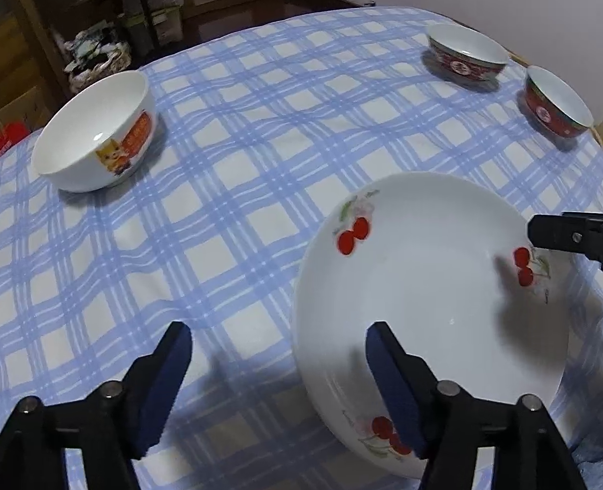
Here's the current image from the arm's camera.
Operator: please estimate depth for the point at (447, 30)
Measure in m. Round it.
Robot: 0.31 m or so.
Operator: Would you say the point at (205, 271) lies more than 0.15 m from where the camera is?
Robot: yes
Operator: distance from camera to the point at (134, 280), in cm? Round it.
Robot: Maybe 19 cm.
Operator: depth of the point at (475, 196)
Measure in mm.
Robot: Maybe 193 mm.
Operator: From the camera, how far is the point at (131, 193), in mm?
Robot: The depth is 237 mm.
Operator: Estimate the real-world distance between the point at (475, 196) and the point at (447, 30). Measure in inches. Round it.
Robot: 12 in or so.
